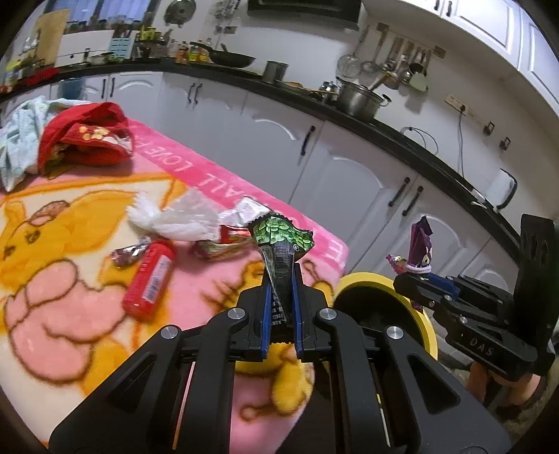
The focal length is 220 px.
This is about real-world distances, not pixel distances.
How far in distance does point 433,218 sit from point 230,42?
1903 mm

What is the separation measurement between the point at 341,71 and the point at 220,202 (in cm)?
120.8

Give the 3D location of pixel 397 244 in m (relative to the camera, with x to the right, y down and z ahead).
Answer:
(0.456, 0.088, 0.738)

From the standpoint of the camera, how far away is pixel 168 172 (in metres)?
0.36

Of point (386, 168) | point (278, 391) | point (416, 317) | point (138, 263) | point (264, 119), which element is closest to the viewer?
point (278, 391)

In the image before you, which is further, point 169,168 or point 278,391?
point 169,168

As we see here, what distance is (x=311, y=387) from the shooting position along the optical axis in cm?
18.6

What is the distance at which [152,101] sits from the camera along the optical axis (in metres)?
1.13

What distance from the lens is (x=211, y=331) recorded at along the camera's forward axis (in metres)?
0.07

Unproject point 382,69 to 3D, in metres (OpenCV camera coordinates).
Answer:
(0.591, -0.880, 0.903)

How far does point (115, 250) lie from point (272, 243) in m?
0.20

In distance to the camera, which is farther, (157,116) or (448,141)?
(157,116)

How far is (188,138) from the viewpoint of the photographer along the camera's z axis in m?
1.17

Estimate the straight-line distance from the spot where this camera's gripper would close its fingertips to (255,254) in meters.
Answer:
0.16

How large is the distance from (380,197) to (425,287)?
0.65 metres

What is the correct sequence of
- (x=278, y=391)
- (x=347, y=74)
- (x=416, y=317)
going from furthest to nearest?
(x=347, y=74) > (x=416, y=317) > (x=278, y=391)

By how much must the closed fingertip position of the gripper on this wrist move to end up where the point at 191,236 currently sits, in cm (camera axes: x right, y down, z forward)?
(-8.7, -2.0, 7.1)

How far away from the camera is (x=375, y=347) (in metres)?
0.07

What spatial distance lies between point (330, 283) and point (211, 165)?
1.109ft

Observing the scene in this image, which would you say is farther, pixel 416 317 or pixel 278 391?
pixel 416 317

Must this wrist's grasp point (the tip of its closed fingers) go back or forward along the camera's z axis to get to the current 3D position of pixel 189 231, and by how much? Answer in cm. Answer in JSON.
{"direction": "forward", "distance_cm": 7.0}

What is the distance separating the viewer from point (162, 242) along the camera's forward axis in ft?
0.69

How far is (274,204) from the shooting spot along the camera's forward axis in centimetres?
40.0

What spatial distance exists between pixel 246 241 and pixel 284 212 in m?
0.14

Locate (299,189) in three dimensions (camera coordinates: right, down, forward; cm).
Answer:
(8.4, -13.7, 89.0)

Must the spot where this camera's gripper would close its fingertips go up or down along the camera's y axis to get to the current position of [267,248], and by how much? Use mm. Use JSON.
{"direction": "up", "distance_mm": 21}

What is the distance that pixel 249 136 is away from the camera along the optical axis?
0.93 metres
